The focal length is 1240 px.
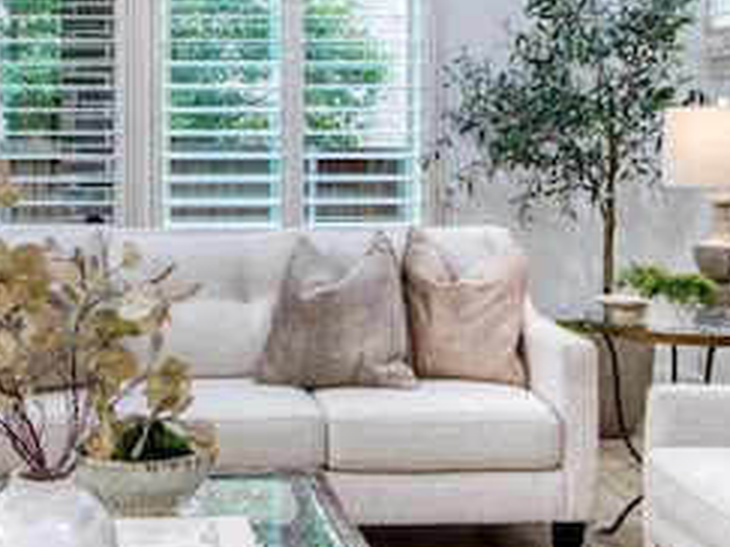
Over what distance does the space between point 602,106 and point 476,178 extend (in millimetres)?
702

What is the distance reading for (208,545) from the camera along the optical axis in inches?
86.8

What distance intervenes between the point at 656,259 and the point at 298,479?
291cm

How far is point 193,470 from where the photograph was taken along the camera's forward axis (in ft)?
7.40

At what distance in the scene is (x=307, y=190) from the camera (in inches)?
198

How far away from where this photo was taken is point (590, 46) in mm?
4647

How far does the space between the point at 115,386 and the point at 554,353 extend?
6.13 ft

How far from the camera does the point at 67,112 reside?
487 centimetres

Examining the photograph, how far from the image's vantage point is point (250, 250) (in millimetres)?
3846

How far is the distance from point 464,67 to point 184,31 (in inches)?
45.2

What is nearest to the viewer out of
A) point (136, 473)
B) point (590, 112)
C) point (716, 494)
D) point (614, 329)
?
point (136, 473)

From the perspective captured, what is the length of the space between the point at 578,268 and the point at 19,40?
246 cm

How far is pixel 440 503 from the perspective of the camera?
11.1 ft

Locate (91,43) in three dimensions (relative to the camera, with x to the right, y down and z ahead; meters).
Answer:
(-1.09, -0.92, 4.84)

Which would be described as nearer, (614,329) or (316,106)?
(614,329)

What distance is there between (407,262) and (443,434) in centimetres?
63

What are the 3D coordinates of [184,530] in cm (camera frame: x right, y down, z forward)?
(-33, 46, 229)

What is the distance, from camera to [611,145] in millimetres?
4668

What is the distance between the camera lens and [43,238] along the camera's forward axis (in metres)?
3.78

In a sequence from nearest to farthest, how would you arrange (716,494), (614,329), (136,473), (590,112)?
(136,473)
(716,494)
(614,329)
(590,112)

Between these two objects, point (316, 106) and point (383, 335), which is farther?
point (316, 106)

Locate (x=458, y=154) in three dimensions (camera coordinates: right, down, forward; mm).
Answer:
(375, -490, 5138)

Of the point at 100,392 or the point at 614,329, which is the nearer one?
the point at 100,392
